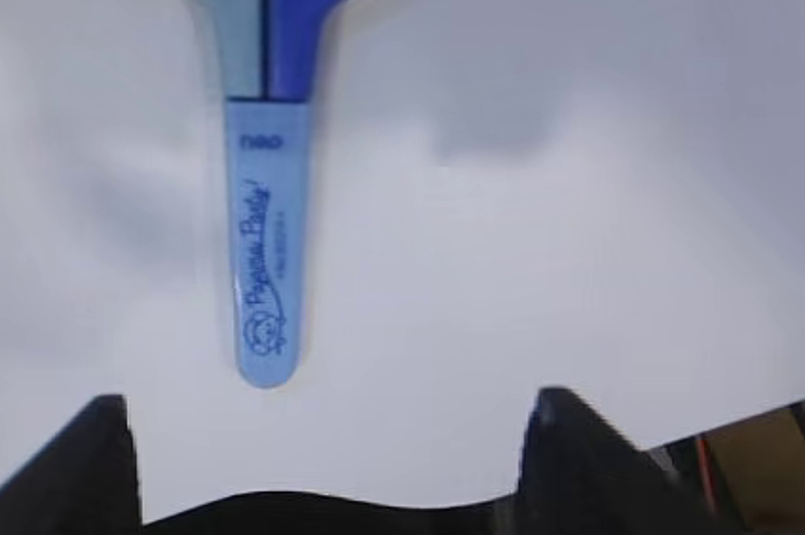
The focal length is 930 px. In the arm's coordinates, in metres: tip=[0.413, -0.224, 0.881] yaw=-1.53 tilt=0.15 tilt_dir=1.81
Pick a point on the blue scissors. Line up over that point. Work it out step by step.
Blue scissors: at (274, 88)
Spot straight below the gripper: (377, 161)
Gap right in the image ~ -0.021 m
Gap up in the image ~ 0.018 m
Image right, in the arm's axes = (cos(yaw), sin(yaw)) = (cos(-1.53), sin(-1.53)) = (0.041, -0.999)
Image up, in the arm's axes = (-sin(yaw), cos(yaw)) = (0.999, 0.041)
Move = gap right * image right + gap up * image up = -0.021 * (0.041, -0.999) + 0.018 * (0.999, 0.041) = (0.017, 0.022) m
New position = tip + move = (0.413, -0.224) + (0.017, 0.022) = (0.430, -0.202) m
Distance to move = sqrt(0.017**2 + 0.022**2) = 0.028 m
Lined up before moving (within 0.02 m)? 0.028 >= 0.02, so no
